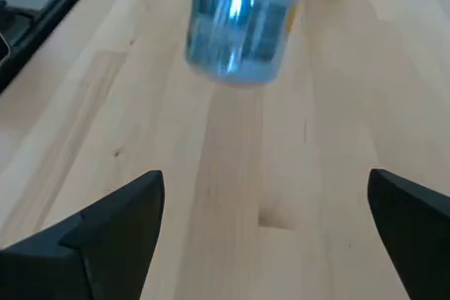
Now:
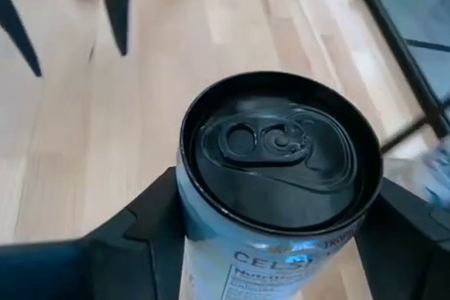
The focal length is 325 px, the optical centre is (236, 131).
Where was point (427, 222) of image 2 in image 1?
on the gripper
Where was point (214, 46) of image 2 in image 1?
[380, 19]
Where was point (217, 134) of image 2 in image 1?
moved
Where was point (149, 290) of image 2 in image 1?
on the gripper
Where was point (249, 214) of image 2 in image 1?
moved
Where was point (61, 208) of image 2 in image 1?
[240, 129]
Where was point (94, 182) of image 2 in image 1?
[270, 114]
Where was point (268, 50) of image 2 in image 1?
[442, 24]
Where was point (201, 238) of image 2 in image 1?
moved
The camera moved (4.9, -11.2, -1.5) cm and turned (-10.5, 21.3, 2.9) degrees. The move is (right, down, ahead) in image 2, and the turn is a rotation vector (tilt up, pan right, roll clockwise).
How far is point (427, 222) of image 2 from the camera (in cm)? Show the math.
Same point in image 1: it moves with the camera, so can't triangulate
Depth by eye ≈ 6.8 cm
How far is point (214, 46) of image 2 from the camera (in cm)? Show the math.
Same point in image 1: (380, 19)
Lens distortion: small
Corrected for the turn = (380, 19) rotated by (10.5, -21.3, -2.9) degrees = (249, -44)
Shift in y = -44 − 46 = -90 px
Pixels from centre = -44 − 131 = -175 px
Depth = (focal length × move down − pixels from centre × move ahead) ÷ shift = (325 × (-11.2) − (-175) × (-1.5)) ÷ (-90) = (-3640 − 262.5) ÷ (-90) = -3902.5 ÷ (-90) = 43.4 cm
